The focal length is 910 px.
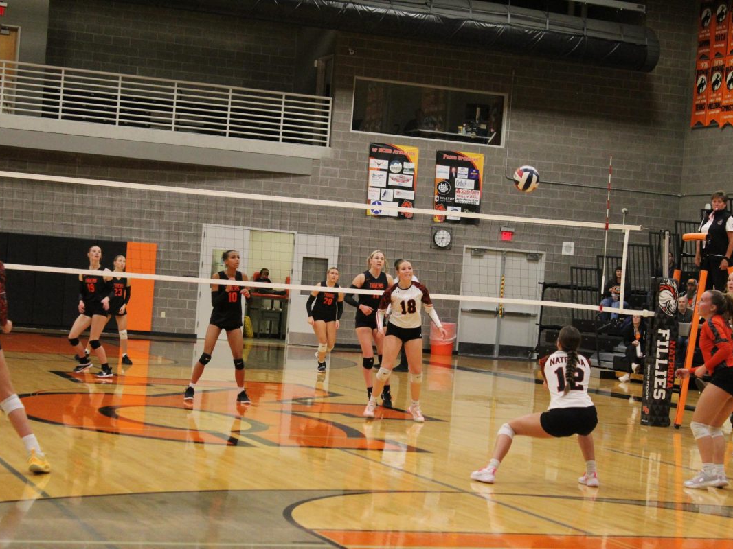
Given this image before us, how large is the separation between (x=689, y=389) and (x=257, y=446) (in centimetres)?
1139

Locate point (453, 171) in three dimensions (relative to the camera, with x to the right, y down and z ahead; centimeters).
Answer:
(200, -239, 2105)

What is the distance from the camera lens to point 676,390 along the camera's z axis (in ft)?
52.1

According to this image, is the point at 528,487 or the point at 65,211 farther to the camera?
the point at 65,211

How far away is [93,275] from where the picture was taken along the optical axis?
1160 centimetres

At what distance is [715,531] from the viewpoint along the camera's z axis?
6104 millimetres

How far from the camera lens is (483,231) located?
70.2 ft

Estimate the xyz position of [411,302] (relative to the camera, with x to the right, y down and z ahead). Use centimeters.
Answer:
(49, 30, 984)

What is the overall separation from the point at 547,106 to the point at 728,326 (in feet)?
46.9

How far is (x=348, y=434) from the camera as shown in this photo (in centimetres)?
894

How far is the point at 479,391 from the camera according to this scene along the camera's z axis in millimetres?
13947

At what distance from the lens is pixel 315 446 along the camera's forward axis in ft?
26.8

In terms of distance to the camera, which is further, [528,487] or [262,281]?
[262,281]

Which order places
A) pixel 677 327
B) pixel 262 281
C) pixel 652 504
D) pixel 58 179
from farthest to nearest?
pixel 262 281 > pixel 677 327 > pixel 58 179 > pixel 652 504

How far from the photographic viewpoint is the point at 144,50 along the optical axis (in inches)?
853

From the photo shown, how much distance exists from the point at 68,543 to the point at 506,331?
17.6m

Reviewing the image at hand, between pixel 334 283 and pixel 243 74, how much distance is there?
383 inches

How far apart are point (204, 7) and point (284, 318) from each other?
276 inches

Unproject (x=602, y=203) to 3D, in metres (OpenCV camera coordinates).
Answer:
(5.68, -1.71, 21.99)

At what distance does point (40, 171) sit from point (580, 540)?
16.5 meters

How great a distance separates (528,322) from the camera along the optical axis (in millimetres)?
21631

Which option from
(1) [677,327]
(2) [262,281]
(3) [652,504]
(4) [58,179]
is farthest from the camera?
(2) [262,281]
